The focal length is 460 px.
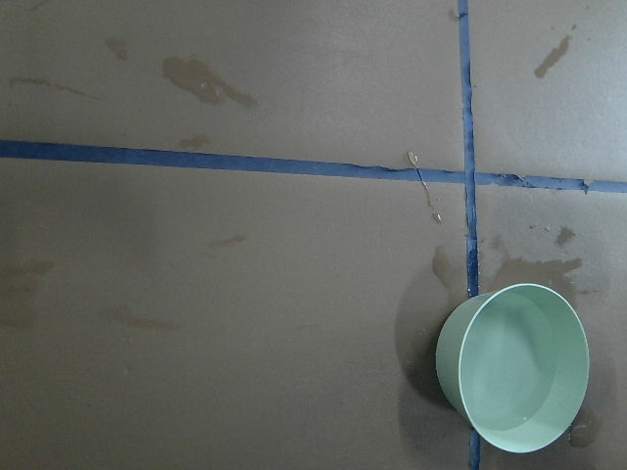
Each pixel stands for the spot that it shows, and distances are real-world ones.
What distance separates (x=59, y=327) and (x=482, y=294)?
30.4cm

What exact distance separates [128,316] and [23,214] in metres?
0.085

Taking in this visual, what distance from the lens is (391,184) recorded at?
1.137ft

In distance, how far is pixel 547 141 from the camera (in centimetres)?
39.9

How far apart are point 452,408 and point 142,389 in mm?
229

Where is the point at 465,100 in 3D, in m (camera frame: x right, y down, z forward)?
(0.124, -0.113, 0.374)

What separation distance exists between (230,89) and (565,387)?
1.099 ft

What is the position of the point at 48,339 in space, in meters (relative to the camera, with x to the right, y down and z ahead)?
(-0.156, 0.060, 0.267)

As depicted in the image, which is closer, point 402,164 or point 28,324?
point 28,324

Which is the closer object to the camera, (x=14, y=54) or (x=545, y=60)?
(x=14, y=54)

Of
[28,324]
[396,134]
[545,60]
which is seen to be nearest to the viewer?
[28,324]

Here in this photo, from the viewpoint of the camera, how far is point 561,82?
16.10 inches

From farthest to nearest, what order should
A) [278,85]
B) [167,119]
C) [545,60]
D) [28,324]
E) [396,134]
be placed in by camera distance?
1. [545,60]
2. [396,134]
3. [278,85]
4. [167,119]
5. [28,324]

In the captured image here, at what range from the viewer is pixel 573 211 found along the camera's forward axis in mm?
405

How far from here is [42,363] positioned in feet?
0.870

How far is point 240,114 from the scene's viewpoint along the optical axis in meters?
0.311

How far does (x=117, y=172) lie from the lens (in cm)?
28.4

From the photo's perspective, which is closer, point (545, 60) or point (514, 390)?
point (514, 390)

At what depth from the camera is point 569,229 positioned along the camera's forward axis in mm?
403

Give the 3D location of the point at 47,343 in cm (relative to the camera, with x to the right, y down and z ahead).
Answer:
(-15.6, 6.2, 26.7)

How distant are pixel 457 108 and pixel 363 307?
17.9 cm

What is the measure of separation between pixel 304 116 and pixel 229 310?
14.6cm

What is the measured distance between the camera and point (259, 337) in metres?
0.308
